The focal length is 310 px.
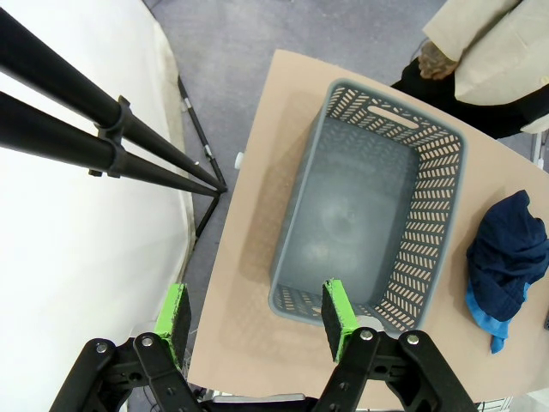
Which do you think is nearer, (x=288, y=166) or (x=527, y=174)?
(x=288, y=166)

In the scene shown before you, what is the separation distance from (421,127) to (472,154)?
0.20 m

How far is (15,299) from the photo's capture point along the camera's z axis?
1.101 feet

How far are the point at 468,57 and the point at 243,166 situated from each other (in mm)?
568

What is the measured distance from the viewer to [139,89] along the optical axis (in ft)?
3.18

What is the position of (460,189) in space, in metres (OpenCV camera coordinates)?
(0.263, -0.027, 0.385)

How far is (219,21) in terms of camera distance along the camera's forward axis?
4.417 feet

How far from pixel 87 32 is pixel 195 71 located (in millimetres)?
761

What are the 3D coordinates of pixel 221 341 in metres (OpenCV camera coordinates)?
(-0.086, 0.219, 0.477)

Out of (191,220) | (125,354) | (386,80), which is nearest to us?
(125,354)

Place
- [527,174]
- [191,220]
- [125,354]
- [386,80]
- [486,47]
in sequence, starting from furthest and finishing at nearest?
[386,80] > [191,220] > [527,174] > [486,47] > [125,354]

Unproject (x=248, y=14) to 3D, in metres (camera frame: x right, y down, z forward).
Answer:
(-0.128, -0.979, 1.356)

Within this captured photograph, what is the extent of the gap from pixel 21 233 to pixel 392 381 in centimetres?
48.8

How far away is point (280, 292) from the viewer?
0.44m

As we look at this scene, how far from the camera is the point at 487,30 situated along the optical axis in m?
0.46

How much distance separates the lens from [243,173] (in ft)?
1.57

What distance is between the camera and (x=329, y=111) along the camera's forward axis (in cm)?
46.4

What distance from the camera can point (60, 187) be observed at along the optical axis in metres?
0.45

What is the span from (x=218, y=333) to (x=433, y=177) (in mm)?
430

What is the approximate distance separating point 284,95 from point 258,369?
0.46 metres

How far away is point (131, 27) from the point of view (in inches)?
36.93

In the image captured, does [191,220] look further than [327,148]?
Yes

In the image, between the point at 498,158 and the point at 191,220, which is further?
the point at 191,220
